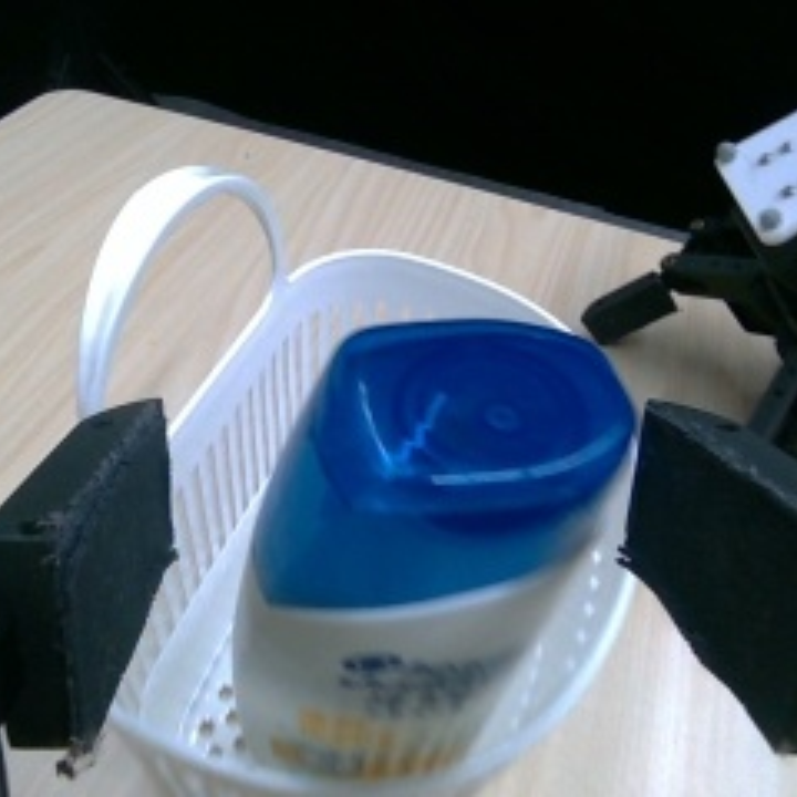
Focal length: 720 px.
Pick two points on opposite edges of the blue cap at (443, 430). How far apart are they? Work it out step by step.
True span ≈ 4.0 cm
Opposite edges: (443, 323), (443, 596)
Span in pixels = 596 - 323 = 273 px
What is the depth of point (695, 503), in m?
0.086
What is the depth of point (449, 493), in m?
0.092
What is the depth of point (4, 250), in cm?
37.9
